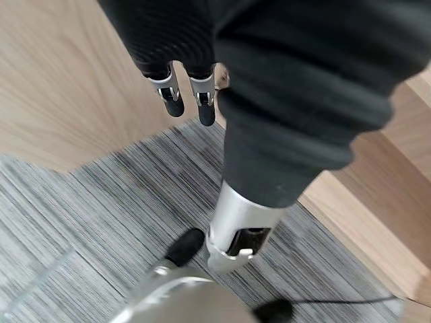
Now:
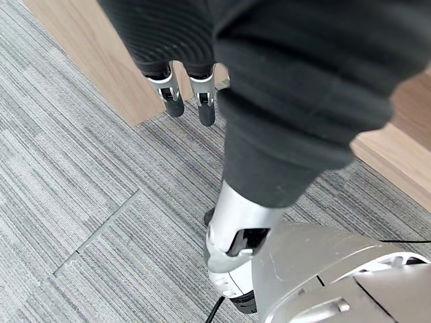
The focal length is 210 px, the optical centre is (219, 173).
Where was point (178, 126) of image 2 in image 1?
[125, 170]
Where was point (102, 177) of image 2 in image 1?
[25, 231]
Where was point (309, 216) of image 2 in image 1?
[261, 277]
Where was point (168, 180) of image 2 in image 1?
[107, 236]
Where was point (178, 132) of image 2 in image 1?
[125, 176]
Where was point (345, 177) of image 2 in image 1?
[299, 236]
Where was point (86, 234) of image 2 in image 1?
[4, 301]
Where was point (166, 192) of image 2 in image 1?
[104, 251]
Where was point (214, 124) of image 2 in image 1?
[168, 170]
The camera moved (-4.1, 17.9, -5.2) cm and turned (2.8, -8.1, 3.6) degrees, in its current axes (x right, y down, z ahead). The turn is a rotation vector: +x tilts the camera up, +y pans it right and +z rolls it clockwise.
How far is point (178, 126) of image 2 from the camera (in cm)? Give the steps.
In image 1: (125, 170)
Lens distortion: small
Corrected for the turn = (125, 170) rotated by (-2.8, 8.1, -3.6) degrees = (159, 185)
Shift in y = 185 - 126 = 59 px
Pixels from centre = 185 - 173 = 12 px
Depth = (focal length × move down - pixels from centre × move ahead) / shift = (210 × 17.9 - 12 × (-5.2)) / 59 = (3759 - (-62.4)) / 59 = 3821.4 / 59 = 64.8 cm
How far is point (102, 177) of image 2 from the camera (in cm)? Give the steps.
In image 1: (25, 231)
Lens distortion: small
Corrected for the turn = (25, 231) rotated by (-2.8, 8.1, -3.6) degrees = (75, 245)
Shift in y = 245 - 177 = 68 px
Pixels from centre = 245 - 173 = 72 px
Depth = (focal length × move down - pixels from centre × move ahead) / shift = (210 × 17.9 - 72 × (-5.2)) / 68 = (3759 - (-374.4)) / 68 = 4133.4 / 68 = 60.8 cm
